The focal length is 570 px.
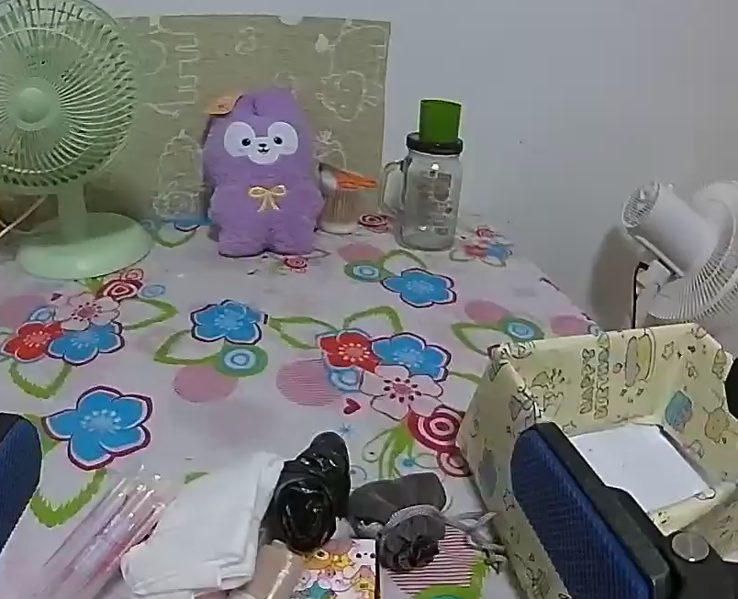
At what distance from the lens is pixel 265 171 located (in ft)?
2.146

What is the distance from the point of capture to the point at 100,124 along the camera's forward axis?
0.489m

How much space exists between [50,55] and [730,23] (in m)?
1.164

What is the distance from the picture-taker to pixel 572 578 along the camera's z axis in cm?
8.7

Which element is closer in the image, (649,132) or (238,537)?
(238,537)

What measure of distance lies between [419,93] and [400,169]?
0.419ft

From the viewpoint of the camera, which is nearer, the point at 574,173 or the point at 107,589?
the point at 107,589

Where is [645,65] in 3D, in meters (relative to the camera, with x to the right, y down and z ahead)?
(0.506, -0.393, 0.853)

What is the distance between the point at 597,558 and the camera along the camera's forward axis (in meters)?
0.080

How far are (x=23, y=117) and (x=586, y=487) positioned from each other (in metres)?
0.540

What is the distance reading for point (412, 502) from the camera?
315 mm

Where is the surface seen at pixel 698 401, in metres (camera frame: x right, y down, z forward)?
(0.262, 0.083, 0.385)

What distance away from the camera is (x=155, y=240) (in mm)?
687

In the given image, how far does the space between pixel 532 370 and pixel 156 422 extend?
0.274 metres

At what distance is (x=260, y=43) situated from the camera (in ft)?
2.255

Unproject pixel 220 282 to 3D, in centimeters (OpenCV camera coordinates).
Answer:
(-16.3, -1.7, 60.8)

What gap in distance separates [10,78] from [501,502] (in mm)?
540

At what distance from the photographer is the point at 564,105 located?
84.9 cm

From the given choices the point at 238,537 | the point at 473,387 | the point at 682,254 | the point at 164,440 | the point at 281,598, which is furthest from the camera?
the point at 682,254

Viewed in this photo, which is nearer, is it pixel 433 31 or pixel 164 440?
pixel 164 440

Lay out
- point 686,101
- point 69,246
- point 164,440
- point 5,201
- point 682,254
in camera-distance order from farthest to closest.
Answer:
1. point 686,101
2. point 682,254
3. point 5,201
4. point 69,246
5. point 164,440

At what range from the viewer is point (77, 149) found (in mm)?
493

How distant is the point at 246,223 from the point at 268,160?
0.268ft
